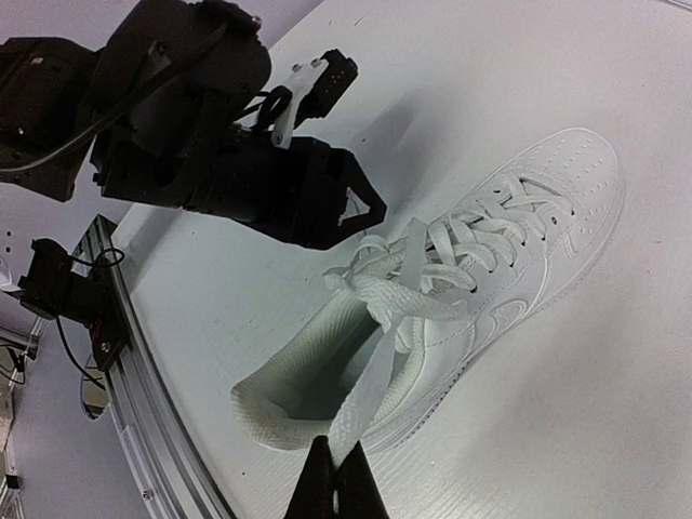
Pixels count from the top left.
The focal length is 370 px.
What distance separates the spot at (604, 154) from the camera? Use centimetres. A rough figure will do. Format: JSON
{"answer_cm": 19}
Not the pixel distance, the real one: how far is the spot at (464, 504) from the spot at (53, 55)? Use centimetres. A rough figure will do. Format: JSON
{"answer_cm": 34}
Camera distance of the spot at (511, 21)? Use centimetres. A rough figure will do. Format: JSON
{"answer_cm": 34}
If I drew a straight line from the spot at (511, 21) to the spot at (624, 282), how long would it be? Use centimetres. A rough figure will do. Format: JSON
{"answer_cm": 33}
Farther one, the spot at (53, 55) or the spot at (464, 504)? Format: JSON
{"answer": "spot at (464, 504)"}
